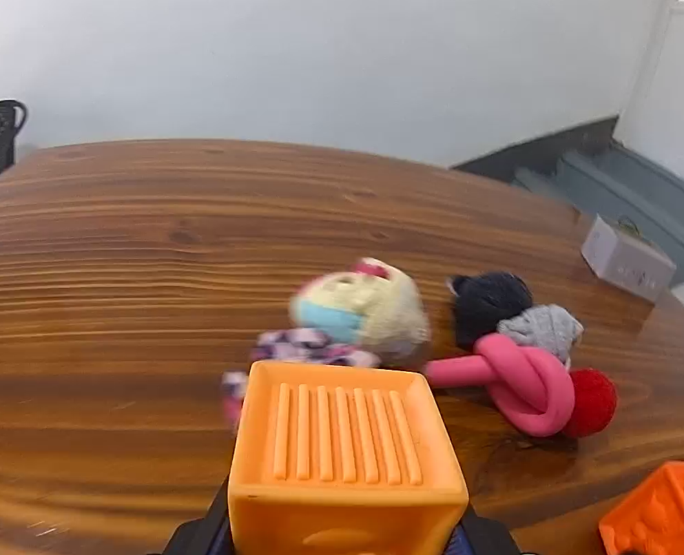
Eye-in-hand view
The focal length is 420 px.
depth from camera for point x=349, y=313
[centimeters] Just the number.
20.5

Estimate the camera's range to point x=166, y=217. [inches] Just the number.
14.0

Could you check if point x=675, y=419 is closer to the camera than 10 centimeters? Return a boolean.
false

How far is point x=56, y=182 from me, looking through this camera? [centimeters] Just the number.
41.5

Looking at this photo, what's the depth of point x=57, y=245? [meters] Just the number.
0.295

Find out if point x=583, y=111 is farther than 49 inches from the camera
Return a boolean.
true

